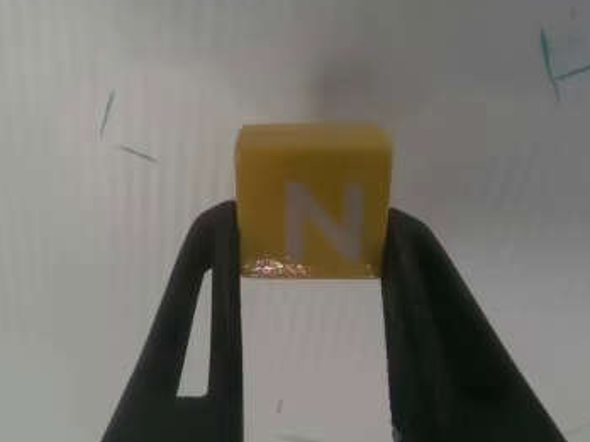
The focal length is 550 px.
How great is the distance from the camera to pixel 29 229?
0.162 meters

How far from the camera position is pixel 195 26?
13.7cm

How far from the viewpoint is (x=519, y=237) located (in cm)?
16.1

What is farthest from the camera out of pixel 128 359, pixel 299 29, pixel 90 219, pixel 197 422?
pixel 128 359

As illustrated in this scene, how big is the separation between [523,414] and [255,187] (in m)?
0.063

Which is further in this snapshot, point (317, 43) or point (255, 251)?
point (317, 43)

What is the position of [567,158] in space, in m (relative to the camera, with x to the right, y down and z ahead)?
(0.072, -0.016, 0.151)

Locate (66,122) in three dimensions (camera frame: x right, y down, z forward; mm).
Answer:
(-62, -27, 148)

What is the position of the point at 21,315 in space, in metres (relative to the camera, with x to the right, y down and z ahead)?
(-0.091, 0.031, 0.176)

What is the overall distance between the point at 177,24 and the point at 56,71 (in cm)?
3.5

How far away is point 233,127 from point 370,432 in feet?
0.393

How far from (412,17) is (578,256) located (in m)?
0.085

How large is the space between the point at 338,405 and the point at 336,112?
0.337 feet

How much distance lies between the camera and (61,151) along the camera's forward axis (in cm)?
15.1

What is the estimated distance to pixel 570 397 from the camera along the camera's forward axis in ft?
0.612

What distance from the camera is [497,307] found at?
0.172m

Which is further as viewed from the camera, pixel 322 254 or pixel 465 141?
pixel 465 141

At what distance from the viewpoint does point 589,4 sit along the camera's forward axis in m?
0.134

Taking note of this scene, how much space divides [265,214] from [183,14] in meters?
0.058

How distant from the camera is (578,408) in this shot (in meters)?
0.189

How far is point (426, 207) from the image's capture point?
0.158 metres

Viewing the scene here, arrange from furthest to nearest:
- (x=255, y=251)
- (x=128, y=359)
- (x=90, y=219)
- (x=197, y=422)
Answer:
(x=128, y=359), (x=90, y=219), (x=255, y=251), (x=197, y=422)
